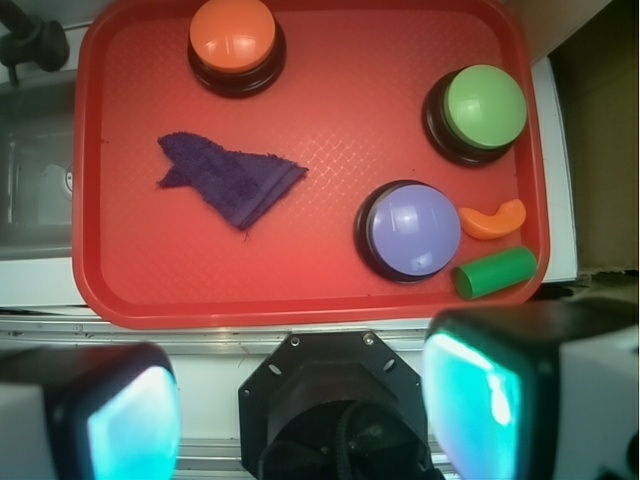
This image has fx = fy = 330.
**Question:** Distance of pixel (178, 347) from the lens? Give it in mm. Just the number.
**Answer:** 275

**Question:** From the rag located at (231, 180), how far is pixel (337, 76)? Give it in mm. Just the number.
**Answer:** 133

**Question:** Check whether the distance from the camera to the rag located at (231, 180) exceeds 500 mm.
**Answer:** no

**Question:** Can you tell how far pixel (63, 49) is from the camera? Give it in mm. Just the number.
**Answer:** 280

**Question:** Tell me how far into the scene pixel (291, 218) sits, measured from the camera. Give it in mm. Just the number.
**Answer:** 283

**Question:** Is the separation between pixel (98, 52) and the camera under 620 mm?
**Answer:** yes

